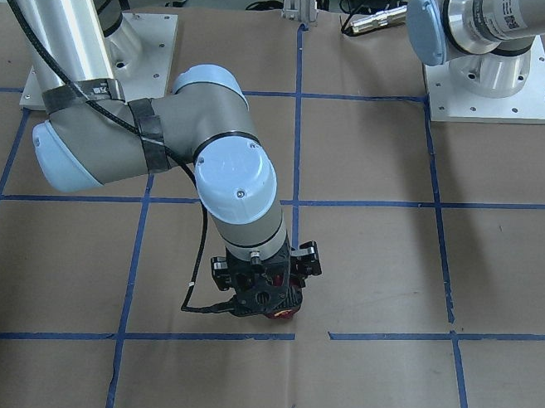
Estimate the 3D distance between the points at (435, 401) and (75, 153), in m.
0.557
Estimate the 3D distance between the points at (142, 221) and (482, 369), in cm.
58.2
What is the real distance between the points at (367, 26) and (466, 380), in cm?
73.7
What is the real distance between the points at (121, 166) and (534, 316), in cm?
62.9
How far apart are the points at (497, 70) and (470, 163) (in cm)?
18.3
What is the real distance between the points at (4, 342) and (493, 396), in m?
0.705
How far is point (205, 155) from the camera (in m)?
0.563
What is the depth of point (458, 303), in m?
0.896
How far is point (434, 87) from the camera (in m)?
1.097
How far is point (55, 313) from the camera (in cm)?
85.8
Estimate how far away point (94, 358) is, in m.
0.827
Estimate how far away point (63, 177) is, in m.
0.590
